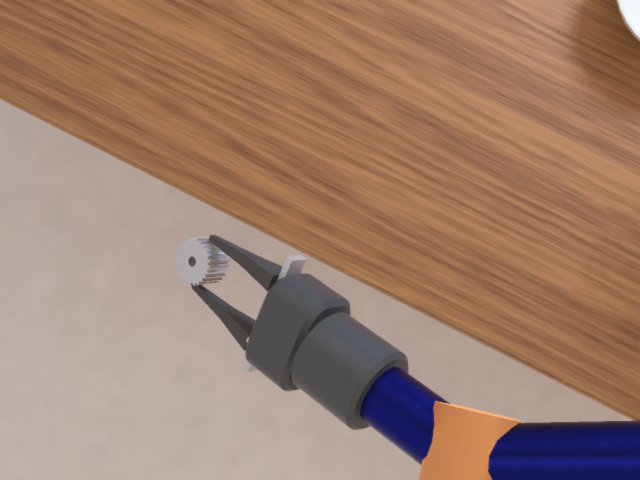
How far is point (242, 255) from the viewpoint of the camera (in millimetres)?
679

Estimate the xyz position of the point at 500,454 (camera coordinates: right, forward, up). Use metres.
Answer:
(0.103, 0.553, -0.123)

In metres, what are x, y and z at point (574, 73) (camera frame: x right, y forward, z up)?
(0.254, 0.963, 0.166)

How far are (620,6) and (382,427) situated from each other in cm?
53.5

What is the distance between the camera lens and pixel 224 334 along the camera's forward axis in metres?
1.576

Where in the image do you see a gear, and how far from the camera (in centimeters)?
(201, 262), 69.5 centimeters

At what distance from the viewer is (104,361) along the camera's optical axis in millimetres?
1570

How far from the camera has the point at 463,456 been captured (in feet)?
1.824

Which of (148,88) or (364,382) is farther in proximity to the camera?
(148,88)

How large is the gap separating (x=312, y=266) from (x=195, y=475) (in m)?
0.386

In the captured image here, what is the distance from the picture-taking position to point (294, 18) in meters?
0.967

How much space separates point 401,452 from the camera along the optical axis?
1.558 meters

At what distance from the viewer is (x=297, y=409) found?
61.57 inches

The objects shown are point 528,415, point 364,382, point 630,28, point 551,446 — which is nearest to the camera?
point 551,446

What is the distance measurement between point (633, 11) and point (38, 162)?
101.6 centimetres

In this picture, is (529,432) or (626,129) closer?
(529,432)

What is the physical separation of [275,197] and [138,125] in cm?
15.4

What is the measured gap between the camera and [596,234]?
0.946 metres
